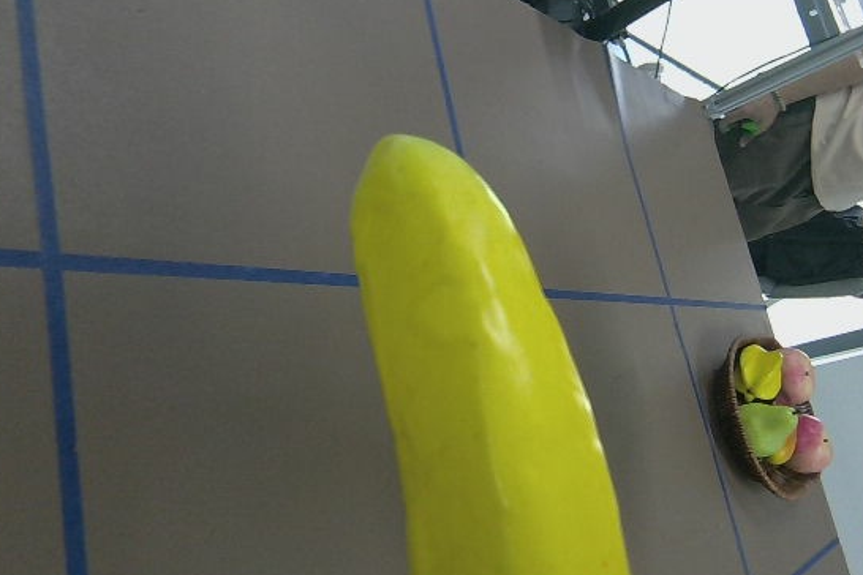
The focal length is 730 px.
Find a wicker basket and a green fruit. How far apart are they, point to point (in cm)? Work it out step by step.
Wicker basket: at (784, 482), depth ≈ 99.4 cm
Green fruit: at (767, 424), depth ≈ 96.4 cm
Gap across the image ≈ 9.3 cm
Depth gap = 99.4 - 96.4 = 3.0 cm
Straight-line distance = √(gap across the image² + depth gap²) = √(9.3² + 3.0²) = 9.8 cm
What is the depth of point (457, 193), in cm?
16.5
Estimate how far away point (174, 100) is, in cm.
48.1
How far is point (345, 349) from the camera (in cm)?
52.3
